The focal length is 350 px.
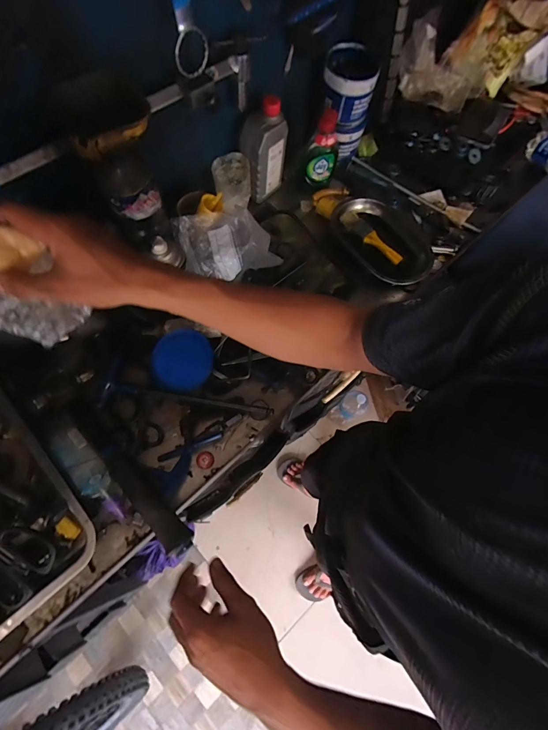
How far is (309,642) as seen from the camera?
118.1 centimetres

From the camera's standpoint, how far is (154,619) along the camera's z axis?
1206 millimetres

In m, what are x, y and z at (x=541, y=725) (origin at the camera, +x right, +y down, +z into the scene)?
(0.127, 0.172, 0.167)

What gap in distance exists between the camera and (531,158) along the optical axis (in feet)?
2.55

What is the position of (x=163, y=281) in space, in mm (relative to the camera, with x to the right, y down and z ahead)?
(-106, -80, 336)

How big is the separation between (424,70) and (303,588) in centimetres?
151.2

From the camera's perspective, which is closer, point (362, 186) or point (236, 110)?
point (236, 110)

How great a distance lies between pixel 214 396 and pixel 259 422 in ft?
0.29

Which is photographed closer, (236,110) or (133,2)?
(133,2)

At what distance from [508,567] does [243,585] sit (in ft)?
4.13

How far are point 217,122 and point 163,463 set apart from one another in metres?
0.58

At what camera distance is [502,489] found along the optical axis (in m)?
0.20

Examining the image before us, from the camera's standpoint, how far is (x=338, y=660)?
45.54 inches

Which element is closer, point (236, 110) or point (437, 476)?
point (437, 476)

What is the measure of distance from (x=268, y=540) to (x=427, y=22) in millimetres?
1514

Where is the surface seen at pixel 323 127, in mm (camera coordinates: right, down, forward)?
(89, -432, 638)

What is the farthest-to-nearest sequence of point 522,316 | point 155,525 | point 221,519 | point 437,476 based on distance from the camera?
1. point 221,519
2. point 155,525
3. point 437,476
4. point 522,316

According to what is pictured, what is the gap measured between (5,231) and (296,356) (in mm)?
302

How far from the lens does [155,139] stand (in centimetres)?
64.7

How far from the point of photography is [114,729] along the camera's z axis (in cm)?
110.1

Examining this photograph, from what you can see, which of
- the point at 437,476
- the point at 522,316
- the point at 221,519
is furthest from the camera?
the point at 221,519

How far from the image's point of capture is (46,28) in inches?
15.02

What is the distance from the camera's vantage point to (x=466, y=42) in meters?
0.77
